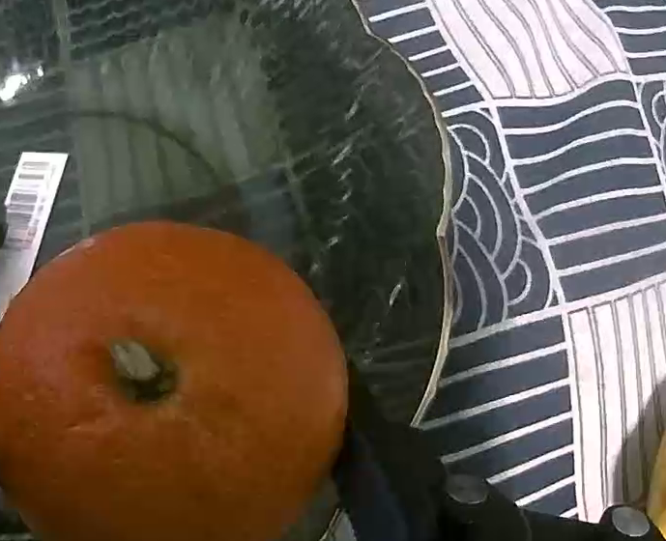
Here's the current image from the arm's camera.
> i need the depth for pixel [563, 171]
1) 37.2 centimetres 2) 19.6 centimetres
2
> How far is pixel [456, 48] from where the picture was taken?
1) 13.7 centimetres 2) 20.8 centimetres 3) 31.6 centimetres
2
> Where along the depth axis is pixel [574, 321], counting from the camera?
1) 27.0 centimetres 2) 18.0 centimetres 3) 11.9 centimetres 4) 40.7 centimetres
2
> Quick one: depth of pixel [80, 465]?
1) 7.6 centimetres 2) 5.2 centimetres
1
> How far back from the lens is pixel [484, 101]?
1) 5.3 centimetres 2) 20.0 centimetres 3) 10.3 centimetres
2
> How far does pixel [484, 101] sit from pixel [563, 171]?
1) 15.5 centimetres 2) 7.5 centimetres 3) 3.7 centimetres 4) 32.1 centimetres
3
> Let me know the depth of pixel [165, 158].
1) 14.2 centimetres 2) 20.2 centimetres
2
